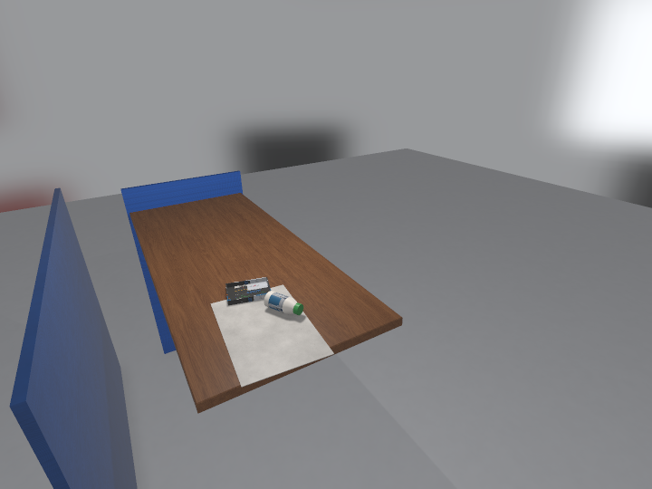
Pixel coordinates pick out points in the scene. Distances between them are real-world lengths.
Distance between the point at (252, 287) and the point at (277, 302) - 163 millimetres
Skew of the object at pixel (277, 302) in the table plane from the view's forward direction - 58°
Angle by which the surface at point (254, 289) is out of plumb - 90°
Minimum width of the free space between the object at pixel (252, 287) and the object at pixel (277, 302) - 21 millimetres
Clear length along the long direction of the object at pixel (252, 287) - 119 millimetres
